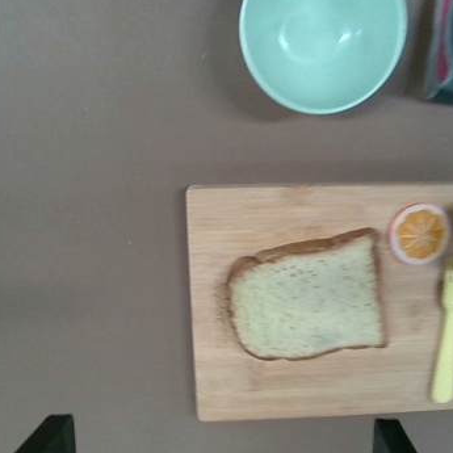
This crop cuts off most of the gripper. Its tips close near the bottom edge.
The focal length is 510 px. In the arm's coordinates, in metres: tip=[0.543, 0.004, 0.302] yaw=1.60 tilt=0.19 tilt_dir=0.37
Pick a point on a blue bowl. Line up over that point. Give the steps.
Blue bowl: pixel (324, 8)
Spot straight below the gripper: (224, 217)
Offset right in the picture: about 0.083 m
Offset up in the picture: about 0.166 m
Picture right, in the arm's axes = (cos(yaw), sin(yaw)) = (cos(1.60), sin(1.60)) = (-0.029, 1.000)
Picture up, in the arm's axes = (-sin(yaw), cos(yaw)) = (-1.000, -0.029)
Move = offset right * picture right + offset up * picture up = 0.083 * (-0.029, 1.000) + 0.166 * (-1.000, -0.029) = (-0.168, 0.078) m
Goal = tip + move = (0.543, 0.004) + (-0.168, 0.078) = (0.375, 0.082) m
Length of the move = sqrt((-0.168)^2 + 0.078^2) = 0.185 m
Lined up to begin with (within 0.02 m)? 0.185 >= 0.02, so no
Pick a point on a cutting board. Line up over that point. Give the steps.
Cutting board: pixel (234, 221)
Spot straight below the gripper: (224, 217)
Offset right in the picture: about 0.009 m
Offset up in the picture: about -0.004 m
Picture right, in the arm's axes = (cos(yaw), sin(yaw)) = (cos(1.60), sin(1.60)) = (-0.029, 1.000)
Picture up, in the arm's axes = (-sin(yaw), cos(yaw)) = (-1.000, -0.029)
Move = offset right * picture right + offset up * picture up = 0.009 * (-0.029, 1.000) + (-0.004) * (-1.000, -0.029) = (0.004, 0.009) m
Goal = tip + move = (0.543, 0.004) + (0.004, 0.009) = (0.547, 0.013) m
Length of the move = sqrt(0.004^2 + 0.009^2) = 0.010 m
Lined up to begin with (within 0.02 m)? 0.010 < 0.02, so yes
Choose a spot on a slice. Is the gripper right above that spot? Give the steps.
Slice: pixel (303, 300)
Spot straight below the gripper: (224, 217)
Offset right in the picture: about 0.072 m
Offset up in the picture: about -0.081 m
Picture right, in the arm's axes = (cos(yaw), sin(yaw)) = (cos(1.60), sin(1.60)) = (-0.029, 1.000)
Picture up, in the arm's axes = (-sin(yaw), cos(yaw)) = (-1.000, -0.029)
Move = offset right * picture right + offset up * picture up = 0.072 * (-0.029, 1.000) + (-0.081) * (-1.000, -0.029) = (0.079, 0.074) m
Goal = tip + move = (0.543, 0.004) + (0.079, 0.074) = (0.622, 0.078) m
Length of the move = sqrt(0.079^2 + 0.074^2) = 0.108 m
Lined up (within 0.02 m)? 0.108 >= 0.02, so no
